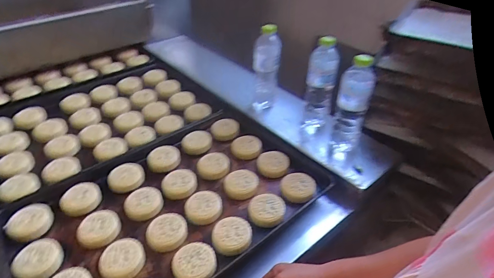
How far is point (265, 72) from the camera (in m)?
0.864
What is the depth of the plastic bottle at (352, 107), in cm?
72.2
